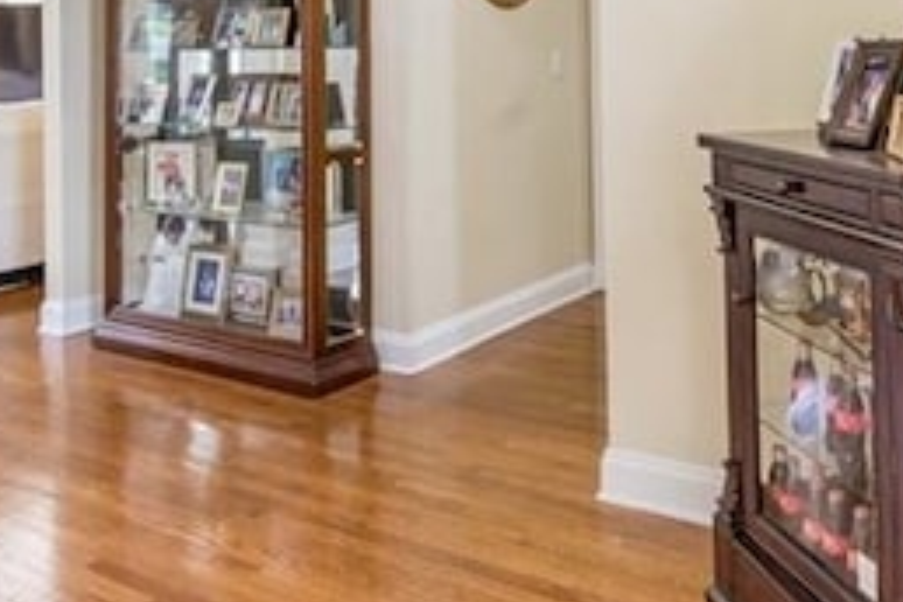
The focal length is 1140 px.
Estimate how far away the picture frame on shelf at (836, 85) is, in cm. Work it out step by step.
Opposite edges: (849, 36), (817, 125)
True span ≈ 18.0 cm
Span in pixels = √((849 − 817)² + (125 − 36)²) = 95 px
Depth = focal length × true span ÷ span in pixels = 1140 × 18.0 ÷ 95 = 216.0 cm
